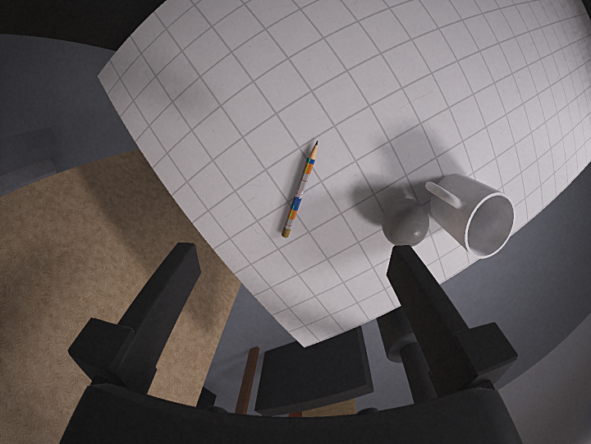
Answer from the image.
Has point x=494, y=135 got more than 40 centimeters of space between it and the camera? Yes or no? No.
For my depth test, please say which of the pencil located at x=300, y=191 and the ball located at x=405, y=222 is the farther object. The pencil.
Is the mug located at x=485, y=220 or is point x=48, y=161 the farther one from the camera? Point x=48, y=161.
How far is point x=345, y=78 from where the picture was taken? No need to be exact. About 23 centimeters.
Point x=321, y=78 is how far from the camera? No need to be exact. About 23 centimeters.
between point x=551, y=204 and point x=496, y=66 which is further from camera Point x=551, y=204.
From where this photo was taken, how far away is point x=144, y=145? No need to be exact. About 26 centimeters.
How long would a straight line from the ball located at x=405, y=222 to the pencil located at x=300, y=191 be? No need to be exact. About 12 centimeters.
